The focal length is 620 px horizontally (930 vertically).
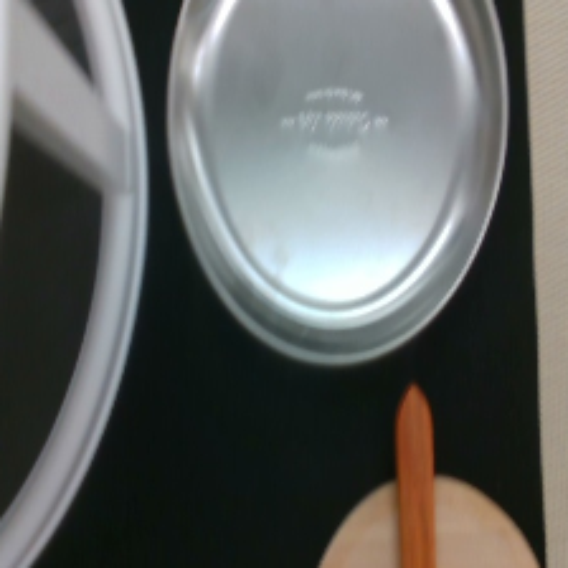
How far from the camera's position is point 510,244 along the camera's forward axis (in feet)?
1.049

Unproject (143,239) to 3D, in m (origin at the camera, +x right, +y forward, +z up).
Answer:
(-0.075, 0.314, 0.015)

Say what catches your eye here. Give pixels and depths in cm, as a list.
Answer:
- coaster (475, 533): 31.1 cm

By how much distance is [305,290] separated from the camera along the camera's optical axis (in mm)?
318

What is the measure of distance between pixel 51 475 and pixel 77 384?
3.0 cm

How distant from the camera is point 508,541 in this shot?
31.1cm

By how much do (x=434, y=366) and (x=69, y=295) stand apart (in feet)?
0.607

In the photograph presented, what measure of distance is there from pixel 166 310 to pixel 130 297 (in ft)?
0.063

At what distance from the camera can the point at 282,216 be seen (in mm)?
319

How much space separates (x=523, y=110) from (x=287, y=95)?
121mm

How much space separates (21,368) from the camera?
0.310 m

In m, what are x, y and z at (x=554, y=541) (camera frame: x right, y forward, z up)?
(0.130, 0.314, -0.085)

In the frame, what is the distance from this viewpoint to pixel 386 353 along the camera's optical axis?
1.040 ft

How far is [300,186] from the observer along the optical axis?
32.0cm

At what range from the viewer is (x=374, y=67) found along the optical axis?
0.322 meters
